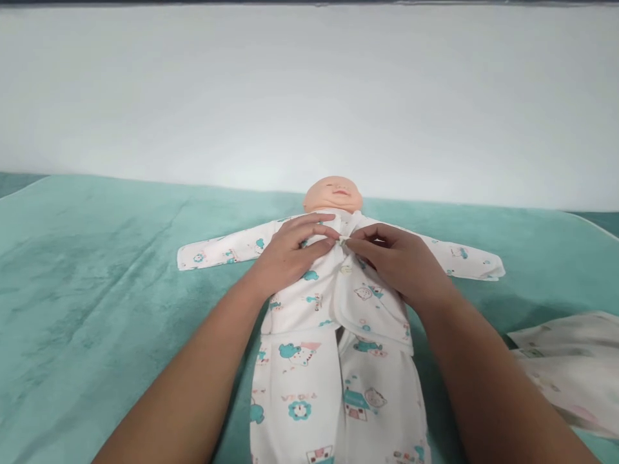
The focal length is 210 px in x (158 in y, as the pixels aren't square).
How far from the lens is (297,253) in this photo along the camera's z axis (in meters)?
0.23

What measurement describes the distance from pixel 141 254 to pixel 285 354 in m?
0.31

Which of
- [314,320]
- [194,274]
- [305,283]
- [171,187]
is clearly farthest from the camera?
[171,187]

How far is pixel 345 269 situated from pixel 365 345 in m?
0.09

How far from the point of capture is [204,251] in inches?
12.68

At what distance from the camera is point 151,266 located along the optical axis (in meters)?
0.32

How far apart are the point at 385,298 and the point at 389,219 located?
271 mm

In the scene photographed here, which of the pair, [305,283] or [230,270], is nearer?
[305,283]

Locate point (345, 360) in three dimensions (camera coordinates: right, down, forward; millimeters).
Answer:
(34, 162, 205)

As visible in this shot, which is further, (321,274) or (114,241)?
(114,241)

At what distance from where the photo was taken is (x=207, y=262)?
324mm

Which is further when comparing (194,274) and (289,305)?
(194,274)

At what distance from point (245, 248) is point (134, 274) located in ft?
0.57

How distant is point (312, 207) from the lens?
14.21 inches

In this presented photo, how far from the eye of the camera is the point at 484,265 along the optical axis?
34.1 cm

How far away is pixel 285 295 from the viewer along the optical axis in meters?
0.24

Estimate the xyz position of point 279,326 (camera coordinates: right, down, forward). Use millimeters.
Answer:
(-33, 134, 223)

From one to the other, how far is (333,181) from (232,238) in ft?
0.69

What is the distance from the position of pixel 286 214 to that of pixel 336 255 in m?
0.23

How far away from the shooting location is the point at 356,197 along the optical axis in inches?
13.71

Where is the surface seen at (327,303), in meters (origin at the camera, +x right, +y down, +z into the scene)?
(0.018, 0.098, 0.219)

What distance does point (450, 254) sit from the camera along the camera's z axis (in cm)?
33.8

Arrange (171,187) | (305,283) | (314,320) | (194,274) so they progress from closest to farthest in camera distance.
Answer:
(314,320)
(305,283)
(194,274)
(171,187)
